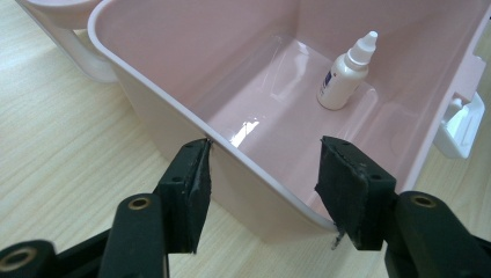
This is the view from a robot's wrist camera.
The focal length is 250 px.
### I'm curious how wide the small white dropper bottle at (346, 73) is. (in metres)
0.029 meters.

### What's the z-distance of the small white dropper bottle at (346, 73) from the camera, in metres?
0.218 meters.

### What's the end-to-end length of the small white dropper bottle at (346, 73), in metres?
0.083 meters.

